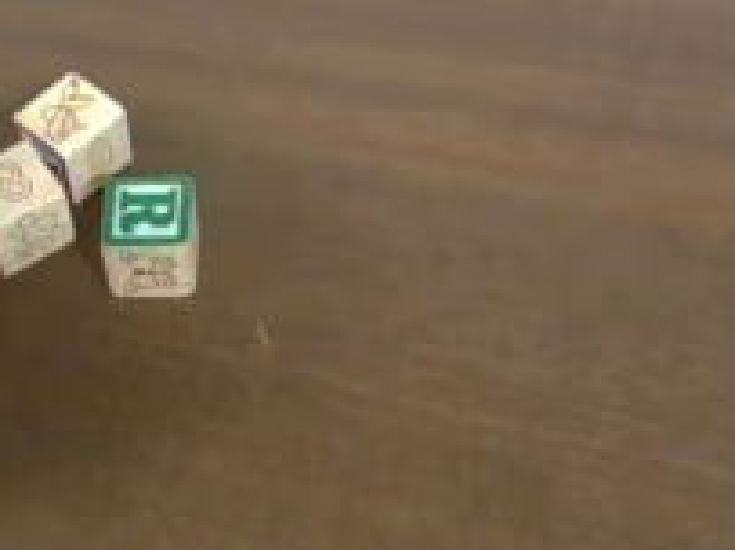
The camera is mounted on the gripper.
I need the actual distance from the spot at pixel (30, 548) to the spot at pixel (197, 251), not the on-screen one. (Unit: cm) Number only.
13
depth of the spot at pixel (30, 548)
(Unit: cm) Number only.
36
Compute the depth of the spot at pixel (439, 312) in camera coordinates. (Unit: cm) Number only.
42
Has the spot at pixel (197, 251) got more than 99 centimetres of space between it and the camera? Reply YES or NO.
NO
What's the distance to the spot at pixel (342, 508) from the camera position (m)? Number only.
0.38
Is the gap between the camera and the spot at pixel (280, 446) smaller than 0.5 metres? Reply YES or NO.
YES
